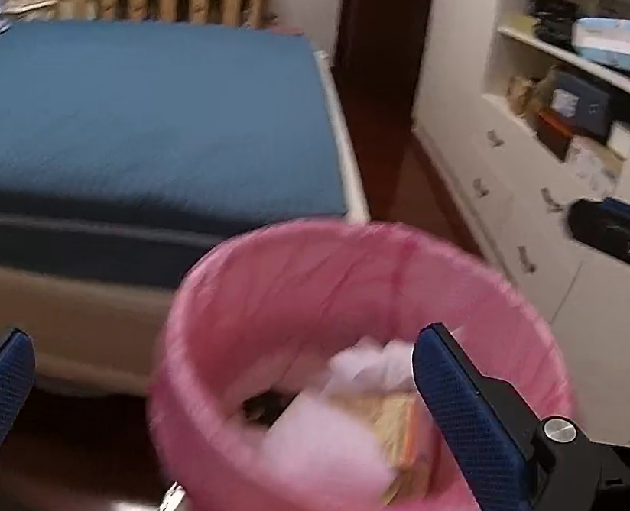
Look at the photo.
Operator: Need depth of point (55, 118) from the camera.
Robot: 78.9 cm
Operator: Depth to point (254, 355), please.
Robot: 35.5 cm
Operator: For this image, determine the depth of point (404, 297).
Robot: 36.4 cm
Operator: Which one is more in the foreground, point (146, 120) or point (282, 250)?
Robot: point (282, 250)
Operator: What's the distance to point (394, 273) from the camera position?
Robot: 35.7 cm
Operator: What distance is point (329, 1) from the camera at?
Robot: 333.2 cm
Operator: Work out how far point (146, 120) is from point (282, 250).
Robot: 65.0 cm
